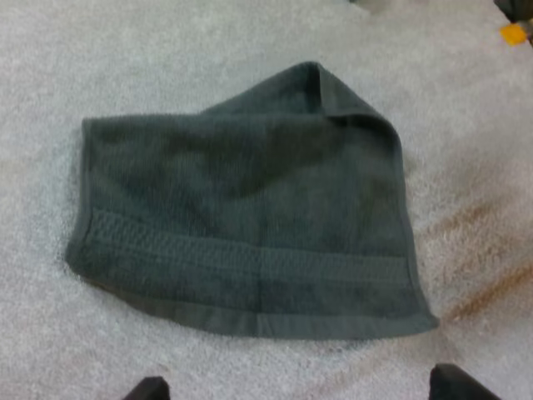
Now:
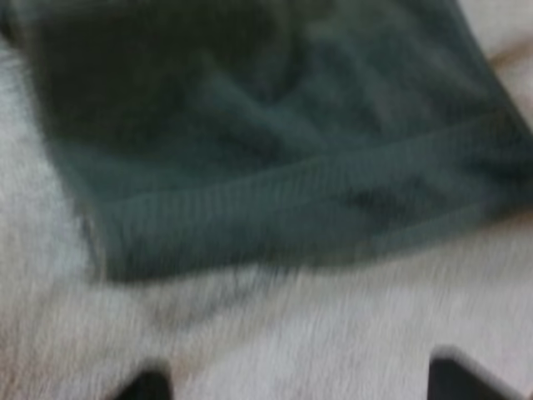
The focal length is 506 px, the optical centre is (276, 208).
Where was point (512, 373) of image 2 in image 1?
out of view
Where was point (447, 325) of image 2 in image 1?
out of view
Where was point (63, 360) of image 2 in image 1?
out of view
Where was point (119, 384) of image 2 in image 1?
out of view
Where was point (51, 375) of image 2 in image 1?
out of view
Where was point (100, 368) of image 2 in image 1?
out of view
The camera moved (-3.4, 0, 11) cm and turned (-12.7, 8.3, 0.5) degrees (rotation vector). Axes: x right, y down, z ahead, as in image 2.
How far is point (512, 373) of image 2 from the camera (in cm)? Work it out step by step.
In image 1: out of view, so can't triangulate
Depth ≈ 30.4 cm
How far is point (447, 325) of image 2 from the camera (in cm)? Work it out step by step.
In image 1: out of view, so can't triangulate
Depth ≈ 29.4 cm
